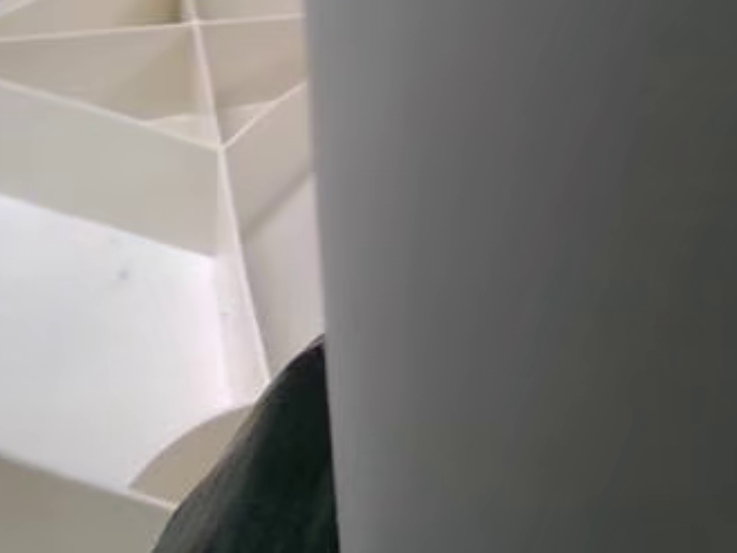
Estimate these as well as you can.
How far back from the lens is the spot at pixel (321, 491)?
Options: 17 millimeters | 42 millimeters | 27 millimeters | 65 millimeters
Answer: 65 millimeters
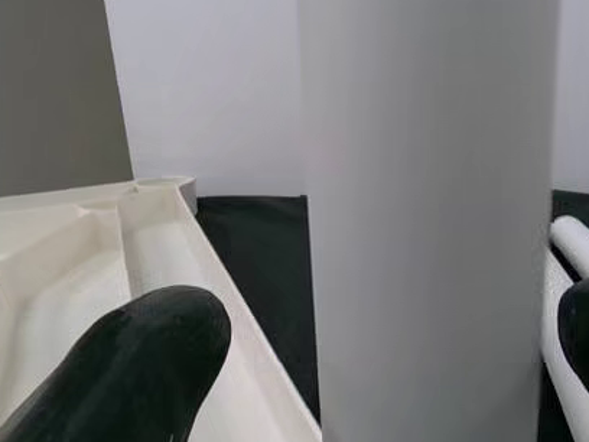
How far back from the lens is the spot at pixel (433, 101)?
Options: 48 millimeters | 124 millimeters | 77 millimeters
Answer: 77 millimeters
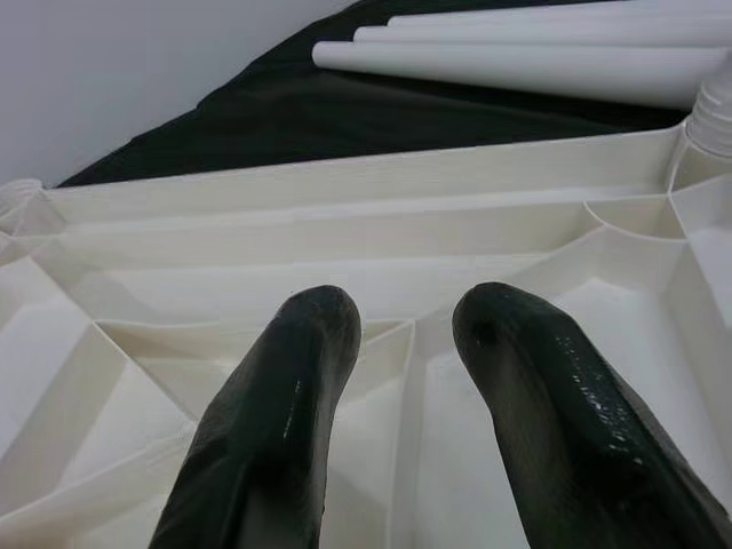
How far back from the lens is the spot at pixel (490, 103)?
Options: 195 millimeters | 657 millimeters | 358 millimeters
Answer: 358 millimeters
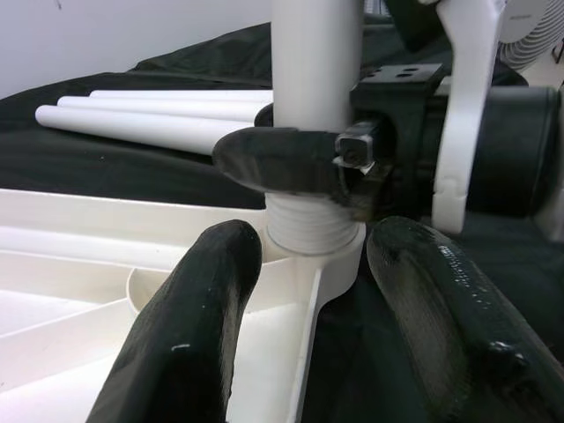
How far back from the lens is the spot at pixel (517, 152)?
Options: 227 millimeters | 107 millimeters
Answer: 107 millimeters
